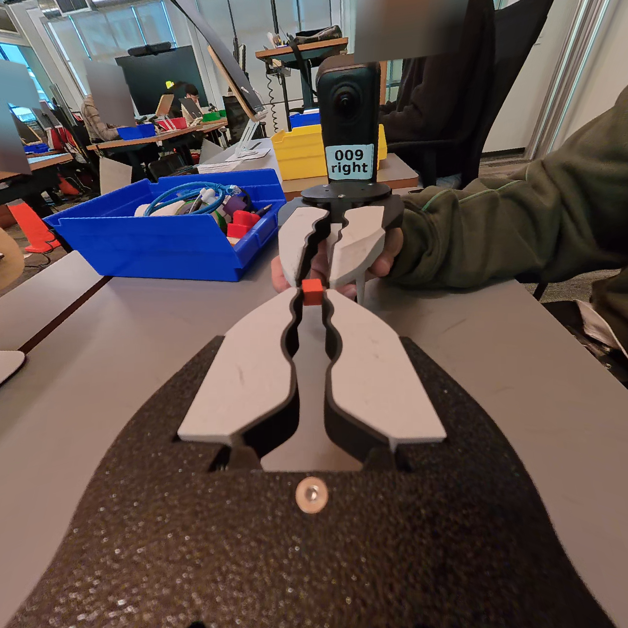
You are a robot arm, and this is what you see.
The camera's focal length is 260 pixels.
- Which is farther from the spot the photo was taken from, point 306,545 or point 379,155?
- Point 379,155.
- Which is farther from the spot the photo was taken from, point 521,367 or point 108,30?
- Point 108,30.
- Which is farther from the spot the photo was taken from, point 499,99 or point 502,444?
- Point 499,99.
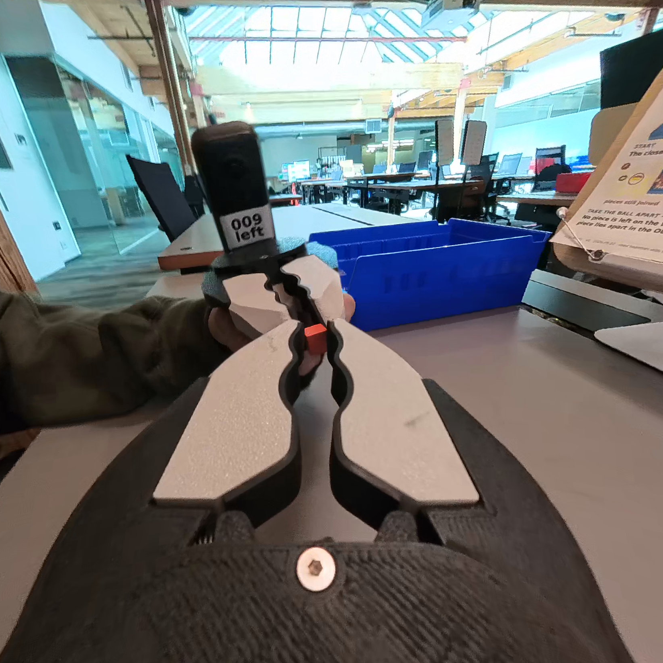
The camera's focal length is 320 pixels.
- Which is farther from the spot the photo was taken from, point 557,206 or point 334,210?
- Point 557,206.
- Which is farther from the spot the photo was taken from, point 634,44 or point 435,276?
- Point 634,44.
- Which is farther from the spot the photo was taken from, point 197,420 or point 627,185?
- Point 627,185.
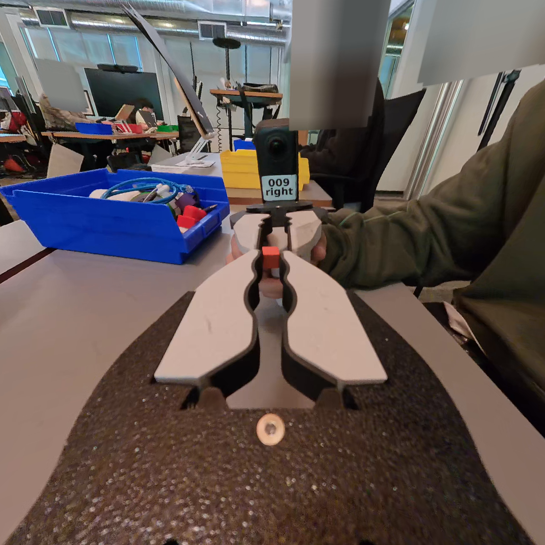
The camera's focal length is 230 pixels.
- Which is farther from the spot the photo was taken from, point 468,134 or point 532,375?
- Point 468,134.
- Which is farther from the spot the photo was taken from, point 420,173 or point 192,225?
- Point 420,173.
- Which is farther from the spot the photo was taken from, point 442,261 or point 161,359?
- Point 442,261.
